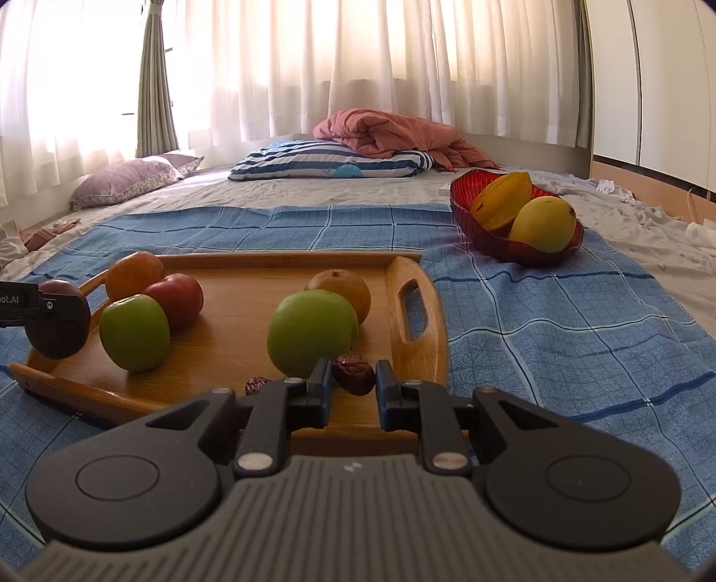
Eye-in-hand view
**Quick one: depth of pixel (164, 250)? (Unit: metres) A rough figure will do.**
~0.46 m

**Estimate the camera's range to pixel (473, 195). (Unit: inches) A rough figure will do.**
~20 in

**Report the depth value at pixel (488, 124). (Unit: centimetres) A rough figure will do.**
~145 cm

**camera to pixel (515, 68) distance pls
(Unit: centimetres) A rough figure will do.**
~129 cm

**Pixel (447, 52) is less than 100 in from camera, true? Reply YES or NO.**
YES

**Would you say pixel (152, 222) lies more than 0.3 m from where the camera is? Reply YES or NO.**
YES

